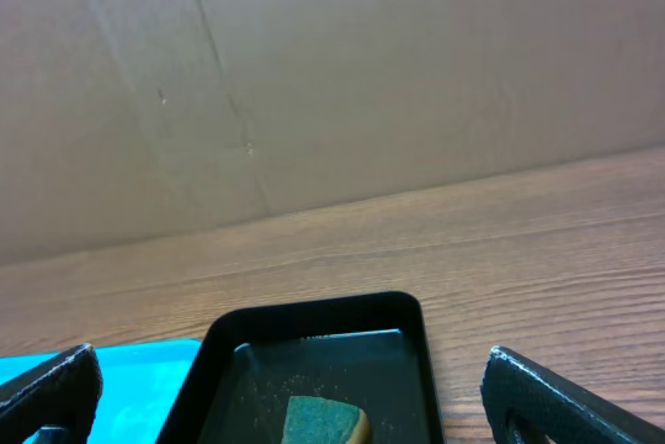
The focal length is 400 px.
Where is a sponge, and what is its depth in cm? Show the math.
Pixel: (324, 421)
Edges: (286, 419), (367, 419)
Span in pixels = 367 - 286 = 81 px
Real span ≈ 5.4 cm
Distance = focal length * real span / span in pixels = 400 * 5.4 / 81 = 26.7 cm
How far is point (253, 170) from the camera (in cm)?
62.9
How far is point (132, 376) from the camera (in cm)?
39.6
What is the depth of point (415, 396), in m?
0.29
